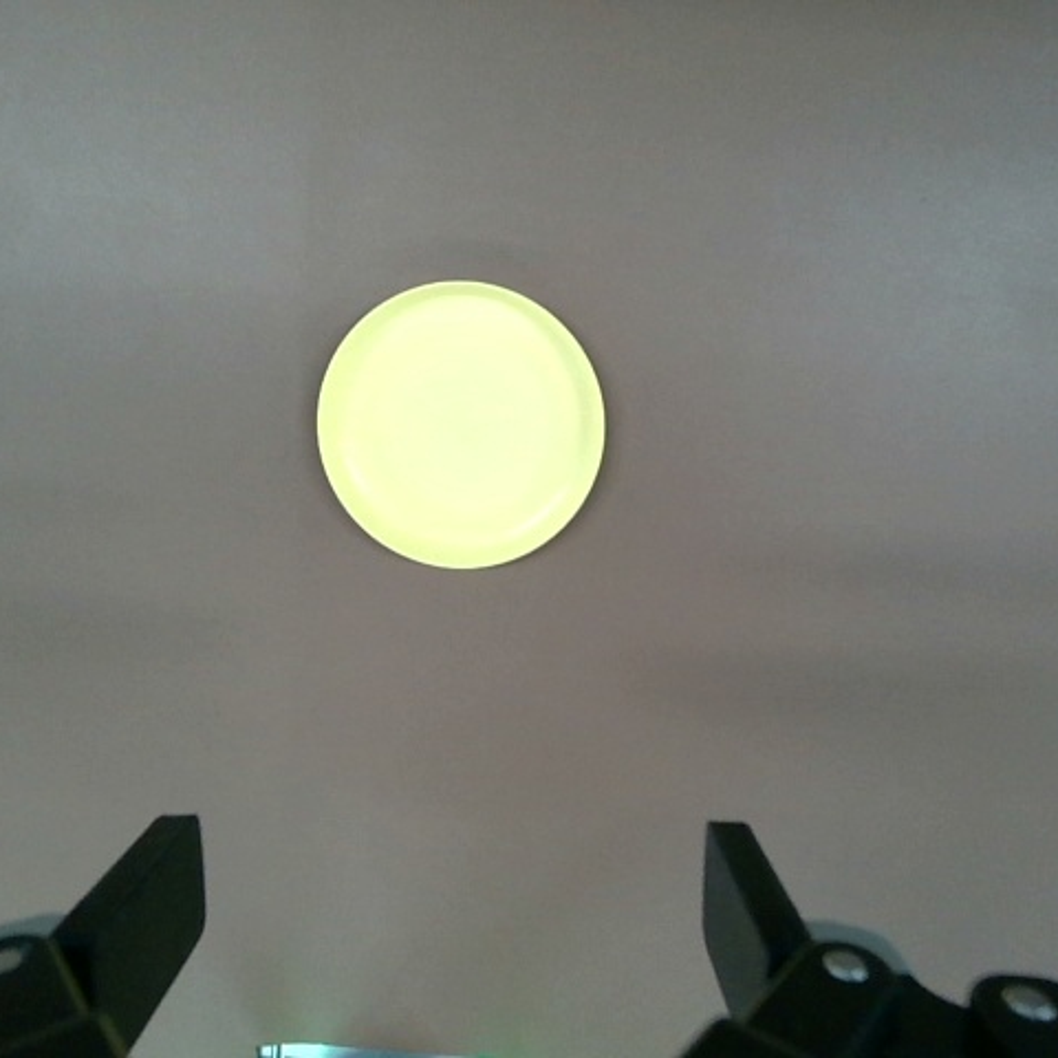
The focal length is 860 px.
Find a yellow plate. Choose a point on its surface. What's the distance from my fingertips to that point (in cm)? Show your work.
Where the fingertips would meet: pixel (462, 843), depth ≈ 16.4 cm
Yellow plate: pixel (461, 419), depth ≈ 55.9 cm
Ahead = object depth - fingertip depth = 55.9 - 16.4 = 39.5 cm
Right of the fingertips ≈ -2.7 cm
Down from the fingertips ≈ -13.3 cm
Straight-line distance = sqrt(ahead^2 + right^2 + down^2) = sqrt(39.5^2 + (-2.7)^2 + (-13.3)^2) = 41.8 cm
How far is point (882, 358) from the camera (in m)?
0.550
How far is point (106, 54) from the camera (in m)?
0.515
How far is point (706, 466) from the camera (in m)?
0.568
